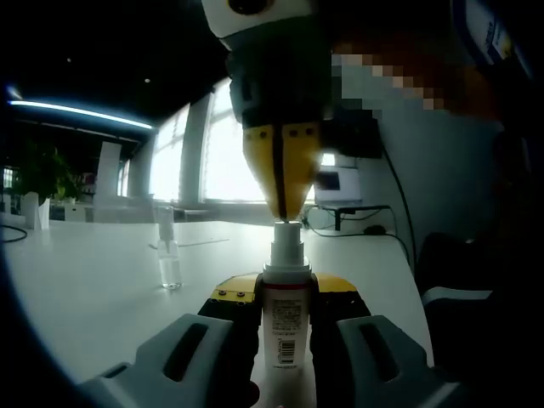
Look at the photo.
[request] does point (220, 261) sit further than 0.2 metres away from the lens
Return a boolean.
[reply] True
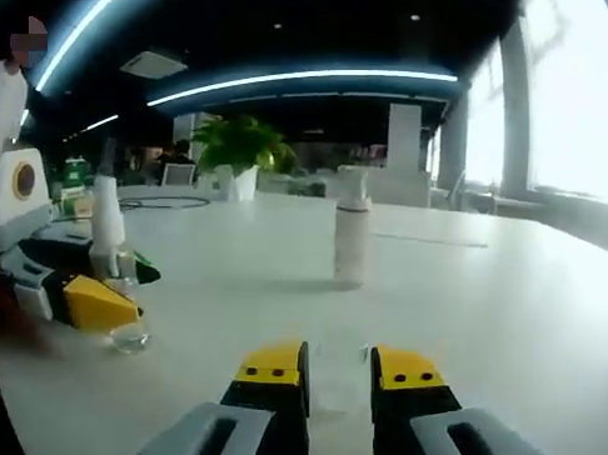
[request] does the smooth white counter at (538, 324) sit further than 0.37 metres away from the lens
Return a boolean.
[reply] False
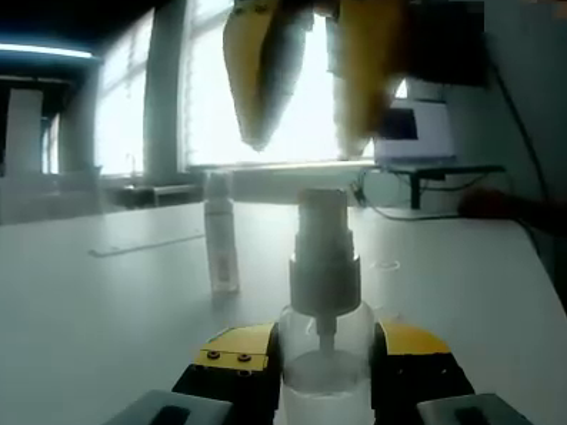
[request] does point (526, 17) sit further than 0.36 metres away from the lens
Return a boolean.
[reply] True
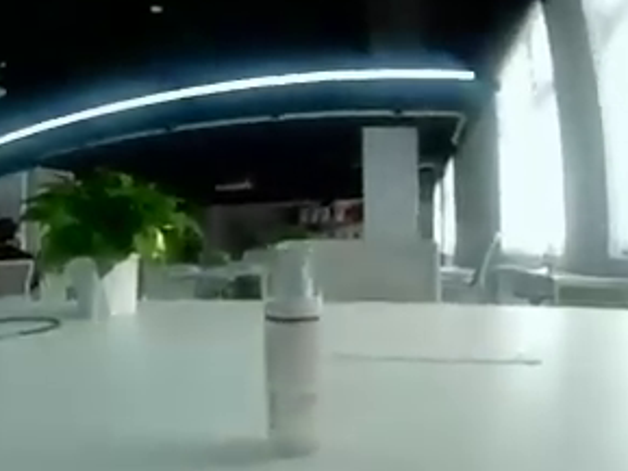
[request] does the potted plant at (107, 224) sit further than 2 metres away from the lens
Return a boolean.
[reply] False
